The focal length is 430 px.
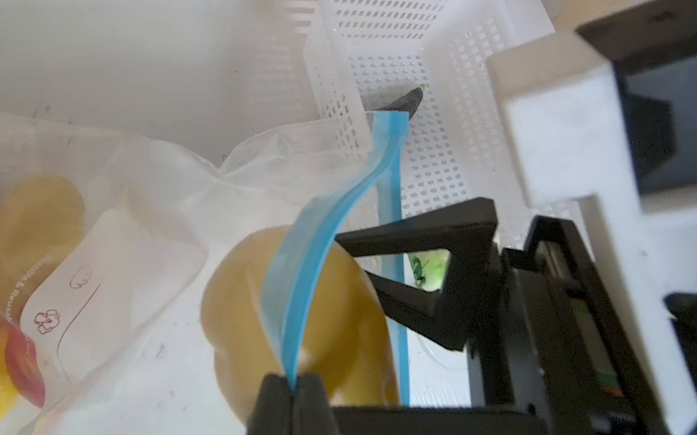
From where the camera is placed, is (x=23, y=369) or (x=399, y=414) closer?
(x=399, y=414)

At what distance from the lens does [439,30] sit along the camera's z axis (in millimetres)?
527

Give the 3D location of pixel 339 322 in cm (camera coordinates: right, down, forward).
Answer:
(-0.4, 3.0, 14.2)

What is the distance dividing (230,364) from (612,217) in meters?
0.106

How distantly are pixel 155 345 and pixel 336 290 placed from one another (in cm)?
23.7

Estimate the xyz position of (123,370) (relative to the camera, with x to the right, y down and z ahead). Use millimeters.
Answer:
(-162, 102, 304)

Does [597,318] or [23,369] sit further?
[23,369]

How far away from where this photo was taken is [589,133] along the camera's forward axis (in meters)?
0.089

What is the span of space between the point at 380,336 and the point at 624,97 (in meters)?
0.098

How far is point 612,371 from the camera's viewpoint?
12.5cm

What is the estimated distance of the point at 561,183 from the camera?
0.096 metres

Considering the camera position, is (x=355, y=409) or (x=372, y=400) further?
(x=372, y=400)

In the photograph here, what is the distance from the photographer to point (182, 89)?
1.212 feet

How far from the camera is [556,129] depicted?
0.299 feet

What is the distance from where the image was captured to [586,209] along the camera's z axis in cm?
10.4

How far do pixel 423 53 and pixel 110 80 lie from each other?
1.259 ft

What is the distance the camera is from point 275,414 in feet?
0.275

